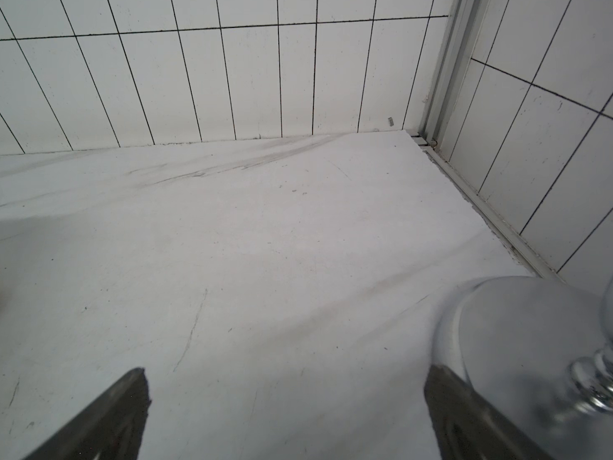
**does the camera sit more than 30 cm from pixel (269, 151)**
Yes

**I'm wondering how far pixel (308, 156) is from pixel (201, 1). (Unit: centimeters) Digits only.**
22.9

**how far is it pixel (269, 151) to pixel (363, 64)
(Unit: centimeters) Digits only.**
18.3

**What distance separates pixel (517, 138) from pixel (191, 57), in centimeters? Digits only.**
42.9

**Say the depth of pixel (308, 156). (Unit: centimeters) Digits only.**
40.5

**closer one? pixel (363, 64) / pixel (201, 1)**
pixel (201, 1)

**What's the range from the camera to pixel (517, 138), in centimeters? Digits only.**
34.9

